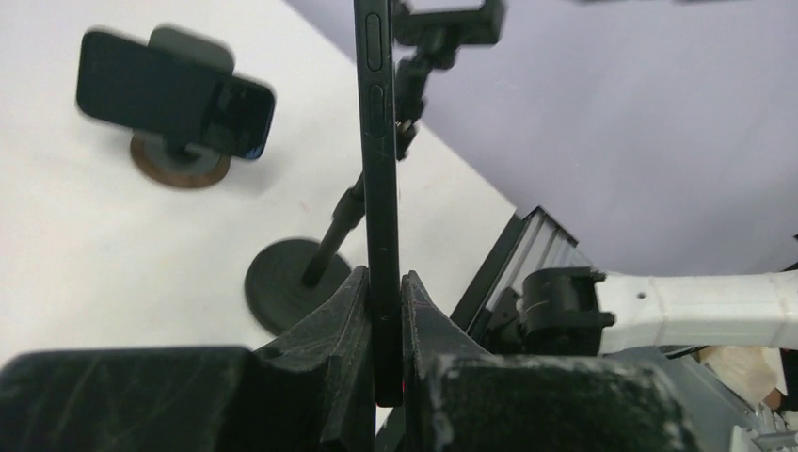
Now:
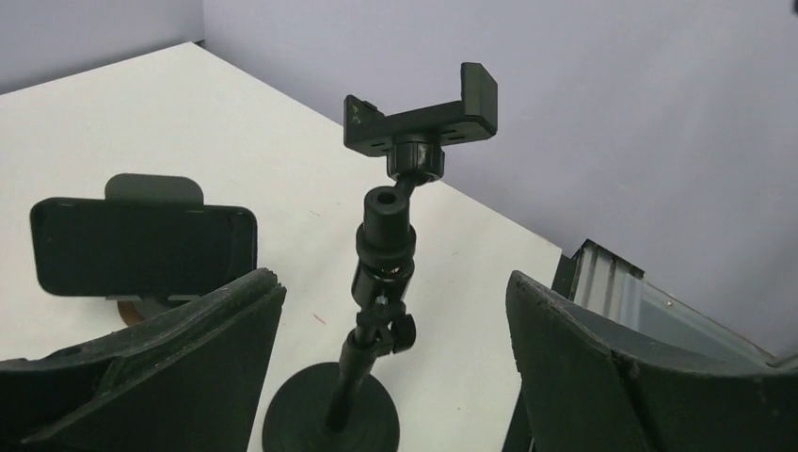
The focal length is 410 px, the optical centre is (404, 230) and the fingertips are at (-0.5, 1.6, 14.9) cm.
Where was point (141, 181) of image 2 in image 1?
[182, 38]
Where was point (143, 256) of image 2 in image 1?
[172, 104]
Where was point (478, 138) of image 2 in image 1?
[486, 43]
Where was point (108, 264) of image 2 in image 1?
[142, 102]
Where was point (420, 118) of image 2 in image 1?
[446, 17]
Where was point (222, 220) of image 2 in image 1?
[245, 92]
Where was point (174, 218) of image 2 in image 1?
[205, 78]
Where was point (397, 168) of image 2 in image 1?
[423, 50]
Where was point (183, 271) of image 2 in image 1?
[202, 127]
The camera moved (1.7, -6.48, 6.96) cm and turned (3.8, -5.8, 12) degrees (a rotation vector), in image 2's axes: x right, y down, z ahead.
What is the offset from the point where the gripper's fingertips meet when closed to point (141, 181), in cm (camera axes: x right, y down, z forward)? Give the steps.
Match in image 1: (182, 38)
Lens distortion: small
With the camera's turn undone = (182, 38) rotated by (-3.8, 5.8, -12) degrees = (208, 121)
Parallax in x = 208 - 141 = 67 px
Pixels from centre = 208 - 404 = -196 px
Depth = (focal length × move right - pixels from centre × move ahead) / parallax = (410 × 1.7 - (-196) × 6.96) / 67 = (697 - (-1364.16)) / 67 = 2061.16 / 67 = 30.8 cm
Right of the camera ≈ -20.0 cm
Down from the camera ≈ -3.7 cm
From the fingertips = (right, down, depth) - fingertips = (-20.0, -3.7, 30.8) - (-0.5, 1.6, 14.9) = (-19.5, -5.3, 15.9) cm
Between the fingers? no
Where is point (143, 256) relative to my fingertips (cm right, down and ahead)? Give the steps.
Match in image 1: (172, 104)
Lens distortion: small
With the camera's turn undone = (172, 104) rotated by (-3.8, 5.8, -12) degrees = (210, 182)
Parallax in y = 182 - 256 = -74 px
Pixels from centre = 182 - 230 = -48 px
Depth = (focal length × move down - pixels from centre × move ahead) / parallax = (410 × (-6.48) - (-48) × 6.96) / (-74) = (-2656.8 - (-334.08)) / (-74) = -2322.72 / (-74) = 31.4 cm
Right of the camera ≈ -20.2 cm
Down from the camera ≈ 2.0 cm
From the fingertips = (right, down, depth) - fingertips = (-20.2, 2.0, 31.4) - (-0.5, 1.6, 14.9) = (-19.7, 0.4, 16.5) cm
Between the fingers? no
